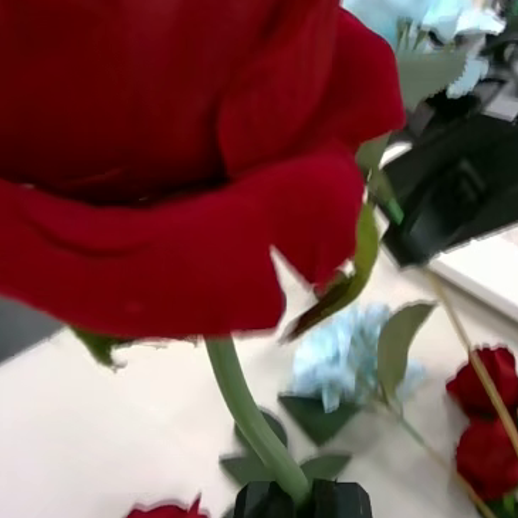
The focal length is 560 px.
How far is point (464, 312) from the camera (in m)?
0.767
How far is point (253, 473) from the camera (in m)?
0.476
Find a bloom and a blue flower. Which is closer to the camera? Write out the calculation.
Bloom: at (466, 388), depth ≈ 59.0 cm
Blue flower: at (337, 359), depth ≈ 52.6 cm
Depths: 52.6 < 59.0
Answer: blue flower
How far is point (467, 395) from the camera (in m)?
0.591
